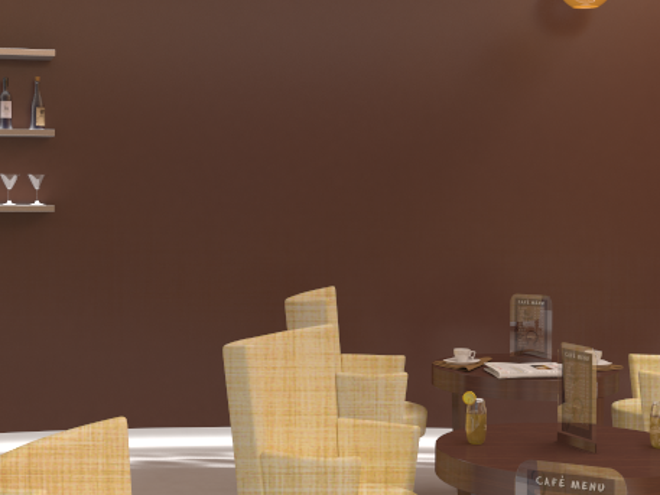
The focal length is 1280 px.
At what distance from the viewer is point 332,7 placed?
24.7 ft

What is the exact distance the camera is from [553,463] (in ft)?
8.04

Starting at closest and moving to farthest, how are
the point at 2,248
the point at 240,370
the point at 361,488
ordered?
the point at 240,370
the point at 361,488
the point at 2,248

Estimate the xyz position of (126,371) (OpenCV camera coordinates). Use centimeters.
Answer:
(-119, 72, 746)

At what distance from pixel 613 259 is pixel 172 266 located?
256cm

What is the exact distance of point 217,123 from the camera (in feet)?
24.5

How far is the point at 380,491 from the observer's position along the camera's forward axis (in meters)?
4.52

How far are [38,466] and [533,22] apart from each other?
549 centimetres

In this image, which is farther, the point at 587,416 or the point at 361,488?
the point at 361,488

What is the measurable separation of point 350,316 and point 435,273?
1.85 ft

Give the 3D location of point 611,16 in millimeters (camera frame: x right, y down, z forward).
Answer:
(1629, -1342, 7485)

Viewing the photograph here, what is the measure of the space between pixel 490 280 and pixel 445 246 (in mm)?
330

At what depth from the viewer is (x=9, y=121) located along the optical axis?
7.06 meters

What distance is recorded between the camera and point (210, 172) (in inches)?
295

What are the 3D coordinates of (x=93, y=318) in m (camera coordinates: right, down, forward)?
(-1.38, 0.41, 7.40)

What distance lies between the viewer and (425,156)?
7573 mm

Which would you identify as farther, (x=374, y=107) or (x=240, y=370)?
(x=374, y=107)

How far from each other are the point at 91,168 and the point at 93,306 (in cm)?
81

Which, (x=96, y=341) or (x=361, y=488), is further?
(x=96, y=341)

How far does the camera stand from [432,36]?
7539mm

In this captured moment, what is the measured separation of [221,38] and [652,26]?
8.17 ft

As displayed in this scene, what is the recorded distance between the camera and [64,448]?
8.88 feet

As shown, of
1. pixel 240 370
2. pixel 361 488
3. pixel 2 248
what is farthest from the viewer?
pixel 2 248
